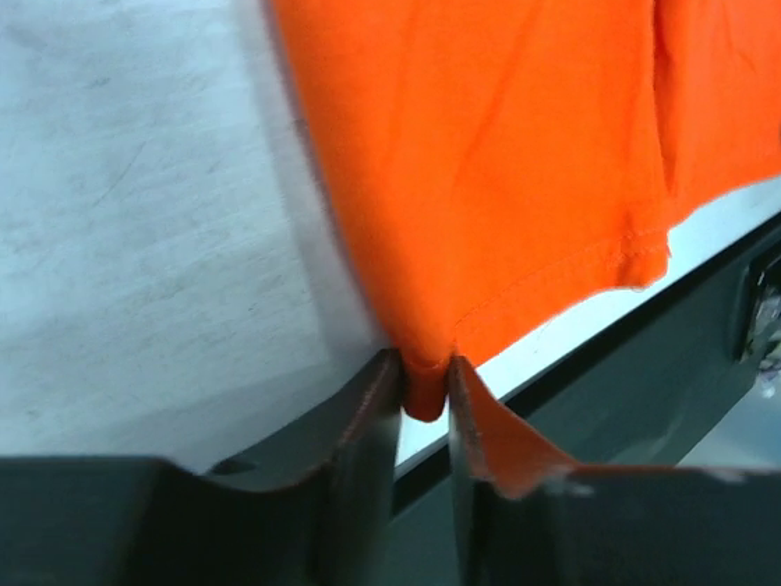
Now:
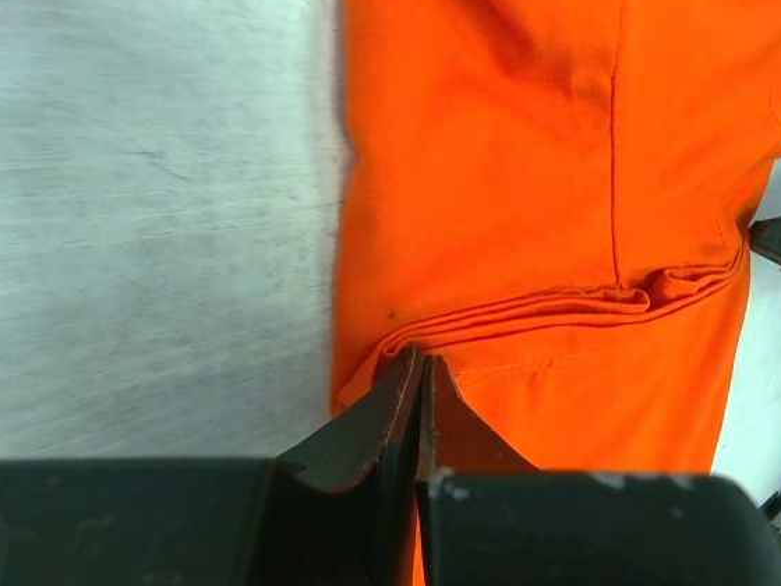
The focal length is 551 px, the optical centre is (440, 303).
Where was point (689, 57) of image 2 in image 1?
out of view
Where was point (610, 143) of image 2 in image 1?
out of view
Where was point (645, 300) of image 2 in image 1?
out of view
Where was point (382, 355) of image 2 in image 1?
moved
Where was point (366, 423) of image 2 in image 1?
on the gripper
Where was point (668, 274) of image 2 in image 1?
out of view
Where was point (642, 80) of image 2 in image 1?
out of view
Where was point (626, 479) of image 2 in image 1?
on the gripper
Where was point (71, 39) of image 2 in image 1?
out of view
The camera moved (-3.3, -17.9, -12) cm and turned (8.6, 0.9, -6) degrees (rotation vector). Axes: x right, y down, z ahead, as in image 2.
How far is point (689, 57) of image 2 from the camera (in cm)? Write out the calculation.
Match in image 1: out of view, so can't triangulate
Estimated depth ≈ 19.0 cm
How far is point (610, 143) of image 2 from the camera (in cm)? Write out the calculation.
Match in image 1: out of view, so can't triangulate
Estimated depth ≈ 17.9 cm
